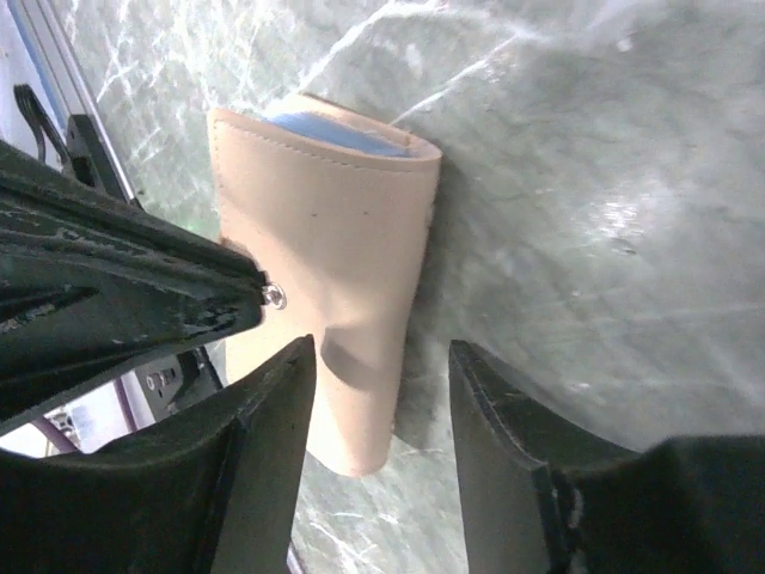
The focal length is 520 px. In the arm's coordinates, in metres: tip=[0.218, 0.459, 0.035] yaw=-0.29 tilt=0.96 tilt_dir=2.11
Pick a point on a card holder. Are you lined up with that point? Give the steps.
Card holder: at (338, 251)
Going straight down, the gripper lands at: (381, 349)
Gap right in the image ≈ -0.002 m
Gap up in the image ≈ 0.030 m
Image right, in the arm's axes = (cos(yaw), sin(yaw)) = (cos(-0.29), sin(-0.29)) = (0.958, -0.286)
Image up, in the arm's axes = (-sin(yaw), cos(yaw)) = (0.286, 0.958)
Move = gap right × image right + gap up × image up = -0.002 × (0.958, -0.286) + 0.030 × (0.286, 0.958) = (0.007, 0.029) m
New position = tip + move = (0.218, 0.459) + (0.007, 0.029) = (0.225, 0.488) m
Length of the move = √(0.007² + 0.029²) = 0.030 m
Lined up (within 0.02 m)? 0.030 ≥ 0.02, so no
